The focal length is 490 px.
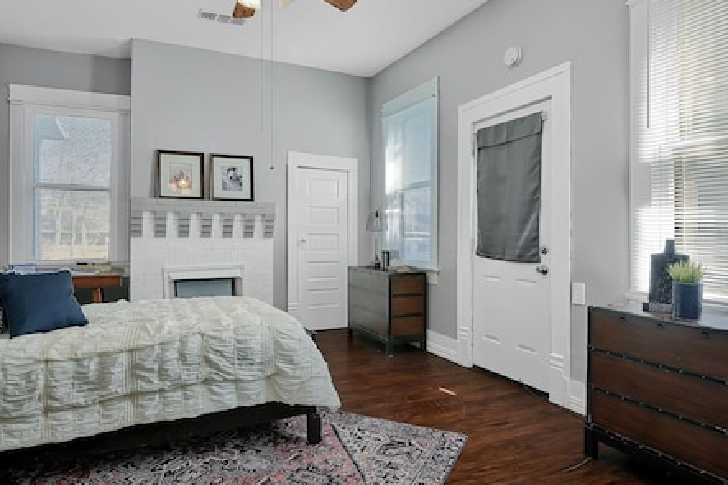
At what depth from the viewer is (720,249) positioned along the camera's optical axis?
2.39m

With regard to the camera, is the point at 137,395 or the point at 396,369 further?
the point at 396,369

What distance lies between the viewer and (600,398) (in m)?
2.44

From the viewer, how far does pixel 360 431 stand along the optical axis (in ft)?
8.91

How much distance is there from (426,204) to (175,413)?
10.0ft

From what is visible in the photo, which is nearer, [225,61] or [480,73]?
[480,73]

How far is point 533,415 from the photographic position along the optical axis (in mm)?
3051

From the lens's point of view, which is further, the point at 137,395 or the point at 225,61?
the point at 225,61

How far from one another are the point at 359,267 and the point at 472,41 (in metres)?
2.46

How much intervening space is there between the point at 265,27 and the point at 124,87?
175cm

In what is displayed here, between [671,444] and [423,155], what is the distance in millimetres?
3167

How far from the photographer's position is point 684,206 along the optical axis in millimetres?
2547

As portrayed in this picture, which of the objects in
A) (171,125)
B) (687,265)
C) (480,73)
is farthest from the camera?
(171,125)

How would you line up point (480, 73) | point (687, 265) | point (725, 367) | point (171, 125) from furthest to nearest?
1. point (171, 125)
2. point (480, 73)
3. point (687, 265)
4. point (725, 367)

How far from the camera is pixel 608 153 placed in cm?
291

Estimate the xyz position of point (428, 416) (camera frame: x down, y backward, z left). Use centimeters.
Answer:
(105, -297, -38)

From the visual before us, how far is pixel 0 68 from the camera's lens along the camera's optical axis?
14.5ft

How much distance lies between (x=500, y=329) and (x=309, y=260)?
2.29m

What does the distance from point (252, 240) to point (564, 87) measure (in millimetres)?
3183

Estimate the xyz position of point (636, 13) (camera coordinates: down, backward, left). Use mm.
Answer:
(-1248, -2729, -1486)

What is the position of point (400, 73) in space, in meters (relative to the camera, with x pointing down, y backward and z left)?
(-1.75, -5.06, -0.37)

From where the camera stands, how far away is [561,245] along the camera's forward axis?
3.23 m

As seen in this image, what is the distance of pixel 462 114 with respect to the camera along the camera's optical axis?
4.14 m
